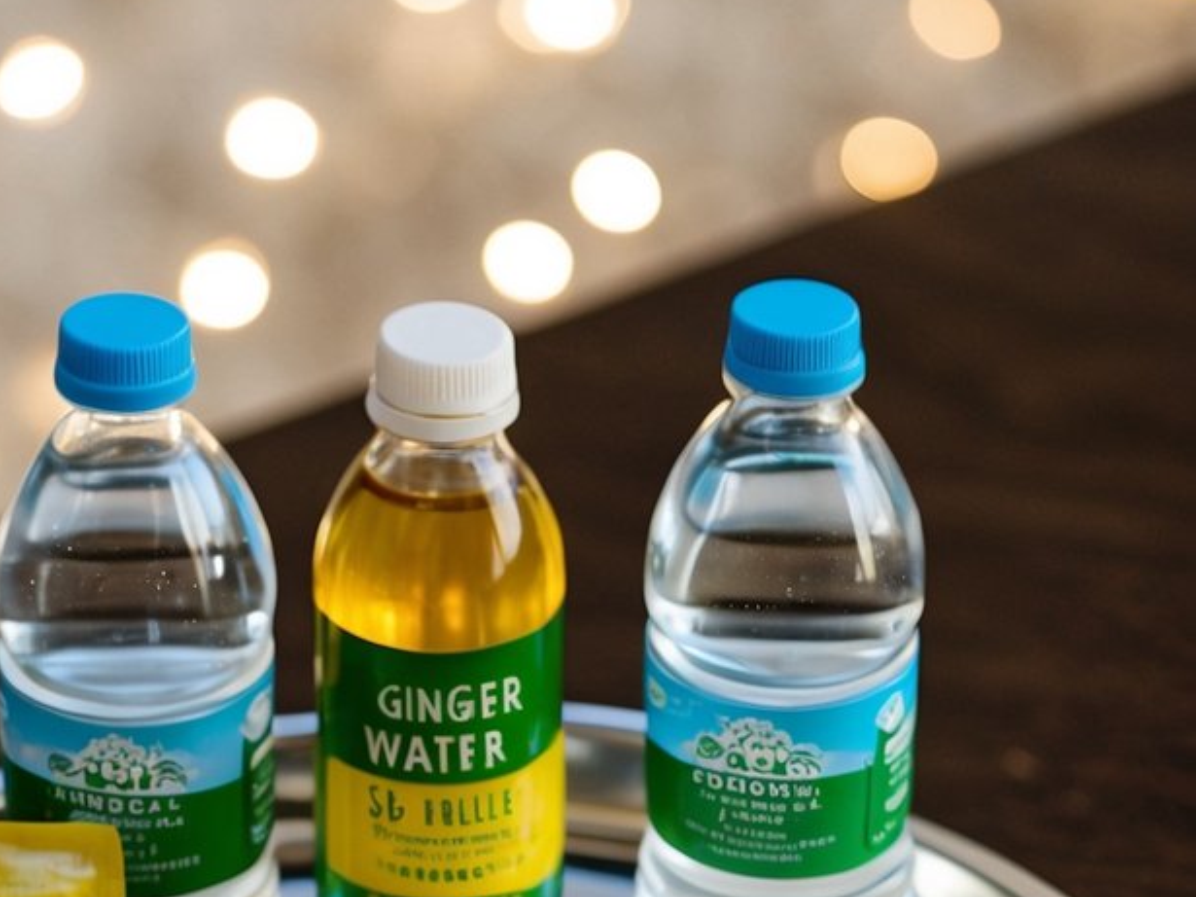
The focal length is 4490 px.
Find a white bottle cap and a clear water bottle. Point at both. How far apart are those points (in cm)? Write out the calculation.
White bottle cap: pixel (442, 372), depth ≈ 95.3 cm
Clear water bottle: pixel (776, 711), depth ≈ 98.0 cm
Offset across the image ≈ 10.2 cm
Depth offset = 98.0 − 95.3 = 2.7 cm
Distance = √(offset across the image² + depth offset²) = √(10.2² + 2.7²) = 10.6 cm
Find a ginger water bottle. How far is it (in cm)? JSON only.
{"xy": [440, 715], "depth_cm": 98.0}
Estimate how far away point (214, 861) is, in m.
0.993
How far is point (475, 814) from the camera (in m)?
0.993
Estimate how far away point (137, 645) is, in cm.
105.7
